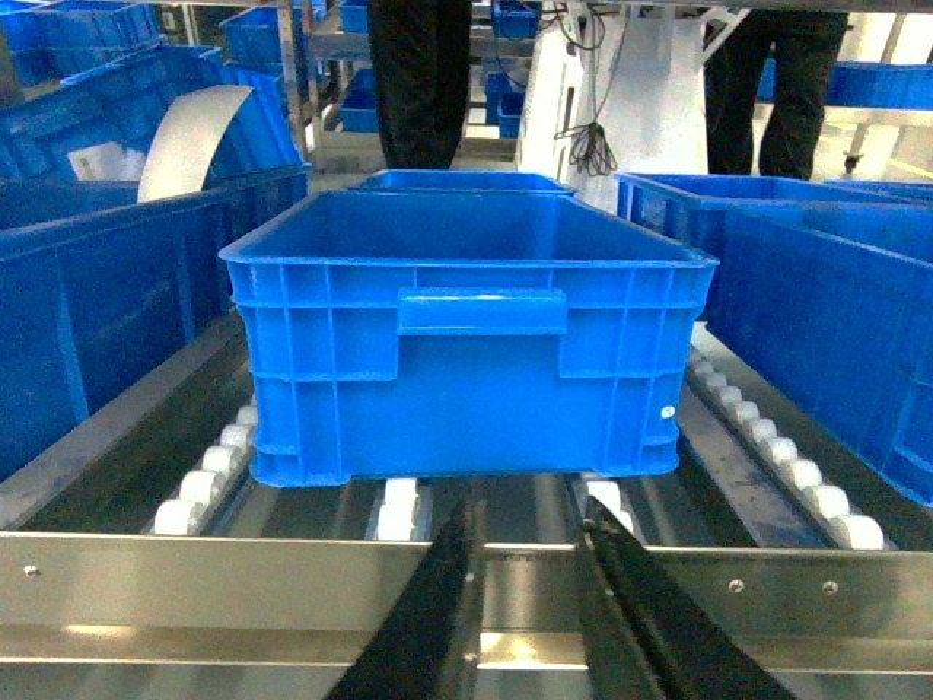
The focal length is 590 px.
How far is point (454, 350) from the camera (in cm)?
38.5
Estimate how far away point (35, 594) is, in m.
0.346
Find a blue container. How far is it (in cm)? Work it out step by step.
Location: (464, 334)
Endpoints: (249, 341), (691, 326)
Apparent size = √((691 - 249)² + (341 - 326)²) = 442 px
Actual size ≈ 29.3 cm
Distance from the camera = focal length × actual size / apparent size = 590 × 29.3 / 442 = 39.1 cm
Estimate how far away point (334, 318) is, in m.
0.367
